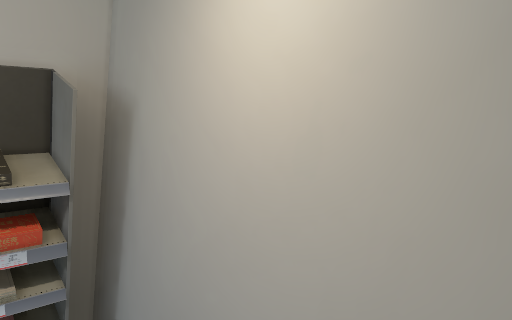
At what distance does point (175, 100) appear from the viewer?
1.393m

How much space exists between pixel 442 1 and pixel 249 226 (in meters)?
0.730

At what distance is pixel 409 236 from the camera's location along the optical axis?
73.7cm

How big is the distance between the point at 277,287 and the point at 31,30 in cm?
145.3

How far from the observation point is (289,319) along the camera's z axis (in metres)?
1.013

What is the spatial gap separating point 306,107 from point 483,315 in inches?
21.08

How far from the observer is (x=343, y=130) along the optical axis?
837 mm

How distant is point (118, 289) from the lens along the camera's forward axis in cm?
199.2

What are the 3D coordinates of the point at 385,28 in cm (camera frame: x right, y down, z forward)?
(24.9, -25.3, 74.4)

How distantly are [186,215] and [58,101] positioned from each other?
747 mm

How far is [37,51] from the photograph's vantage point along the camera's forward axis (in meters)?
1.661

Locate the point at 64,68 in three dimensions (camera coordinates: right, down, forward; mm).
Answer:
(-867, -414, 1752)

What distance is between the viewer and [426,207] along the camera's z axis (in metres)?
0.707

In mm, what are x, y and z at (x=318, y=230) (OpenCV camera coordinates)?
(147, 166, 913)

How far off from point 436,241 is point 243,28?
728mm

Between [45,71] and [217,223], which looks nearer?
[217,223]

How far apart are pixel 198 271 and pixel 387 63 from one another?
0.954 meters

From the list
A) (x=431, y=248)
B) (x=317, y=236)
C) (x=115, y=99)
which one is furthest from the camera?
(x=115, y=99)

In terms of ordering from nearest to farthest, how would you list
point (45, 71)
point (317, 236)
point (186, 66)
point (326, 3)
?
point (326, 3), point (317, 236), point (186, 66), point (45, 71)

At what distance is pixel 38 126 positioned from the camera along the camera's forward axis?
171.2 cm

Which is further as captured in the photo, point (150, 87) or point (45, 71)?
point (45, 71)

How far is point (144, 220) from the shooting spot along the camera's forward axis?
167.8cm

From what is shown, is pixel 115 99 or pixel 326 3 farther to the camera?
pixel 115 99
